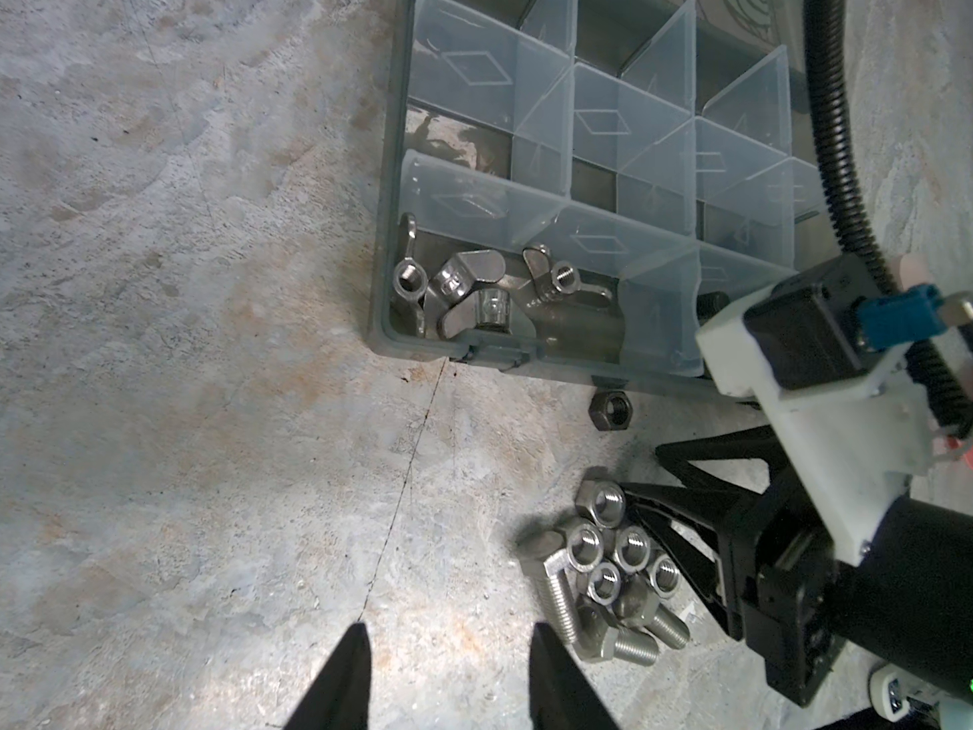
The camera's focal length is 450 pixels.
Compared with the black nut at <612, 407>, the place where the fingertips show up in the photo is lower.
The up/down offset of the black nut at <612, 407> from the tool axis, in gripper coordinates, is 4.0 centimetres down.
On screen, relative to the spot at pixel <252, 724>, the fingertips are higher.
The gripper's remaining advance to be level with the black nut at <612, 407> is 16.7 centimetres.
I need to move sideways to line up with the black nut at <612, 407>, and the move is 9.8 centimetres right.
